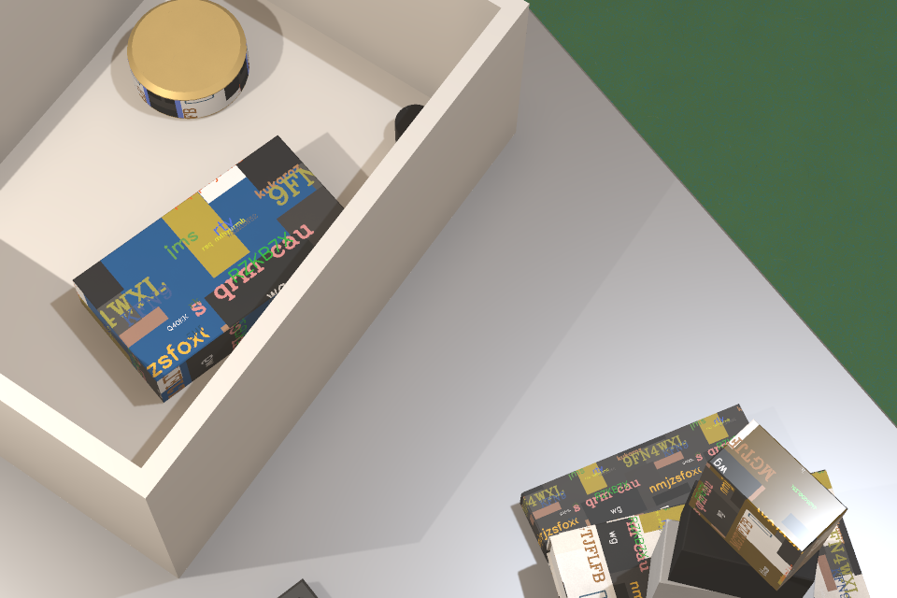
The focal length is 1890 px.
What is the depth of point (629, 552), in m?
1.182
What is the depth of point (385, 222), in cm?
119.4
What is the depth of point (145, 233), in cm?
127.9
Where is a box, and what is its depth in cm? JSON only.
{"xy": [208, 267], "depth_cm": 126.9}
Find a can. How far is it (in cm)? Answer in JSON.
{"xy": [188, 58], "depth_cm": 134.1}
